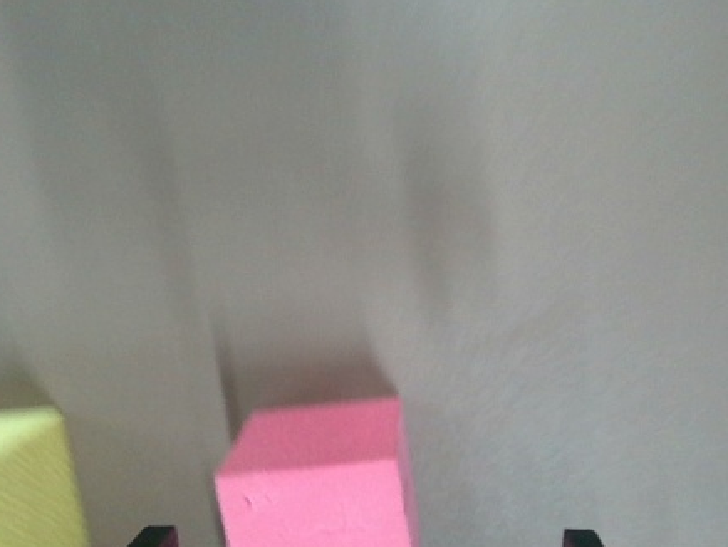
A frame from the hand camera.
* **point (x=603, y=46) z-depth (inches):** 9
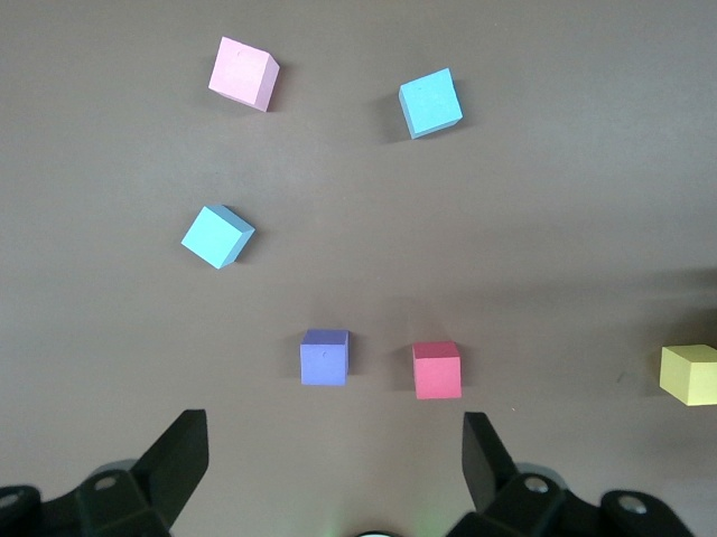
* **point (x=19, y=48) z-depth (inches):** 23
